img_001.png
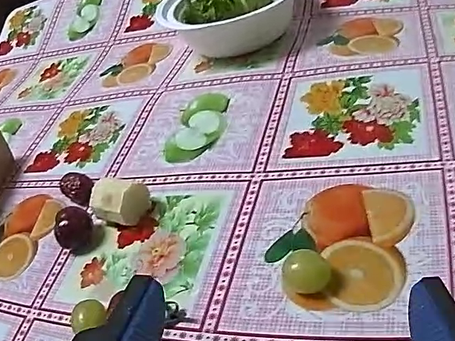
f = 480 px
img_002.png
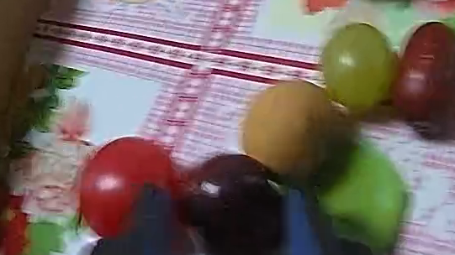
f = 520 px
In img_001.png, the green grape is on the right.
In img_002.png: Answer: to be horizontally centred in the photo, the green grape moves left.
